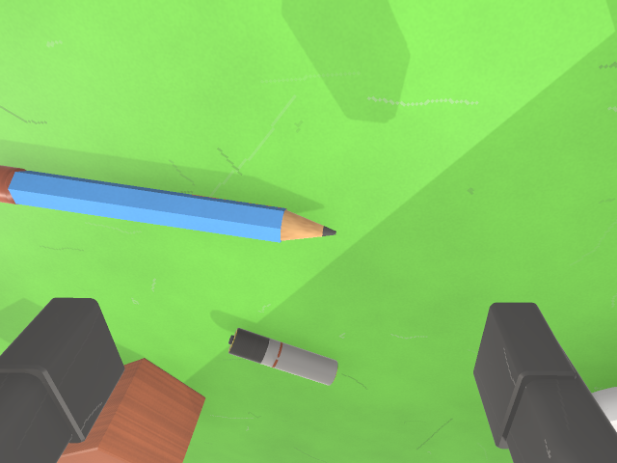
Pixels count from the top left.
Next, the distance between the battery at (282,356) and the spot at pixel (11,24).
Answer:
around 5.1 in
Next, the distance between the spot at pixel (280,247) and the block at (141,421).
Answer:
around 4.4 in
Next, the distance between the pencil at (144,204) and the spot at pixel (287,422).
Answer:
around 6.1 in
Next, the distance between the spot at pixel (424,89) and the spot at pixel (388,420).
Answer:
around 6.8 in
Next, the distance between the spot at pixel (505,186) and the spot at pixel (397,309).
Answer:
around 2.4 in
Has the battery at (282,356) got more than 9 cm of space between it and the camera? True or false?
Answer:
true
